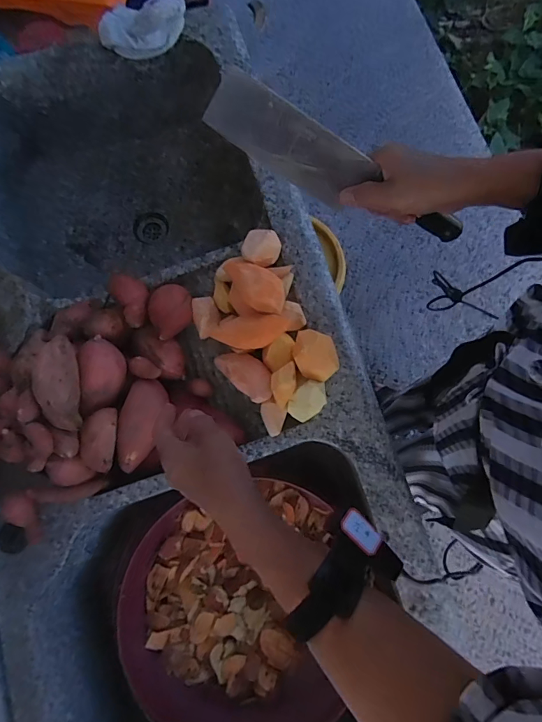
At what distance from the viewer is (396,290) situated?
1.38 meters

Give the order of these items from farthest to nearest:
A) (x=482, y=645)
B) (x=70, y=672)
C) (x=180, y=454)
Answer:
(x=70, y=672) → (x=482, y=645) → (x=180, y=454)

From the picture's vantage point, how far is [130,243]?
88.2 cm

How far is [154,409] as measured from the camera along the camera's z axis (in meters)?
0.58

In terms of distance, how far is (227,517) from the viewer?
367mm

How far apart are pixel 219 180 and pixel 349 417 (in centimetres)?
59.4

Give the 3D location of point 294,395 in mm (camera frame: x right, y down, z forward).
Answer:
(34, 44, 557)

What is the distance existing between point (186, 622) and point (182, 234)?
2.266ft

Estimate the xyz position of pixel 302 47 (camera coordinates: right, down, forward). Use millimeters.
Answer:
(127, -1171, 1544)

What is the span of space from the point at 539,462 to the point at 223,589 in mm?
564

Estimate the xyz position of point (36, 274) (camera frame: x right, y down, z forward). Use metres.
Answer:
(-0.446, -0.171, 0.870)

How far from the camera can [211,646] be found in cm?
66.5

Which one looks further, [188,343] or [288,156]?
[188,343]

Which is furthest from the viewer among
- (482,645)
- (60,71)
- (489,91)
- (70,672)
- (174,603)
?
(489,91)

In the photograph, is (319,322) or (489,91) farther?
(489,91)

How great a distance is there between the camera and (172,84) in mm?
801

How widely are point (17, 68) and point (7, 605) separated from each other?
812 millimetres

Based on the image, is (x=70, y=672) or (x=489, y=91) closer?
(x=70, y=672)

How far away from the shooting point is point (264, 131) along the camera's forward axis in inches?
15.41

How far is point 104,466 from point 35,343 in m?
0.20

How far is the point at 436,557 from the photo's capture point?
1.734 ft

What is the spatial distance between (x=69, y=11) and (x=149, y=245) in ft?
1.60

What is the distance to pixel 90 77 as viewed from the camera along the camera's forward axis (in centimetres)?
75.8
